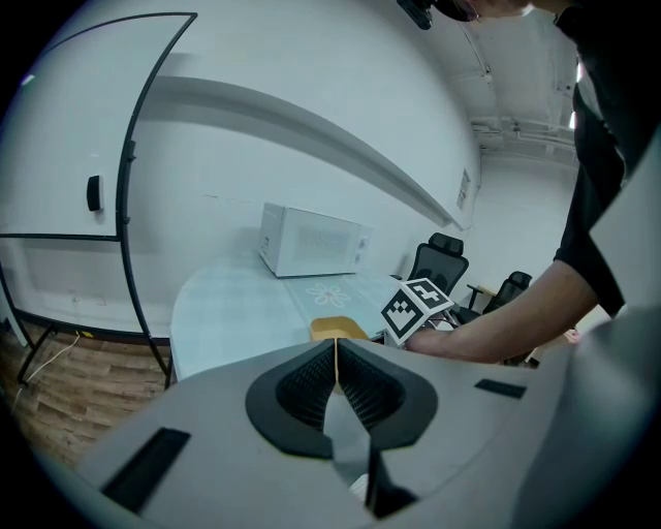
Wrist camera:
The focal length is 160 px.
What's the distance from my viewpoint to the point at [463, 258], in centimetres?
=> 119.4
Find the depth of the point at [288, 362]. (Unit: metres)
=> 0.075
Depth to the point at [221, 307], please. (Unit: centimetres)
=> 32.7
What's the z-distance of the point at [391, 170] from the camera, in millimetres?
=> 1053
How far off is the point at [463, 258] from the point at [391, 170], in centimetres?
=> 101.6
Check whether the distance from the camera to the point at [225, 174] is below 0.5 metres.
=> No.
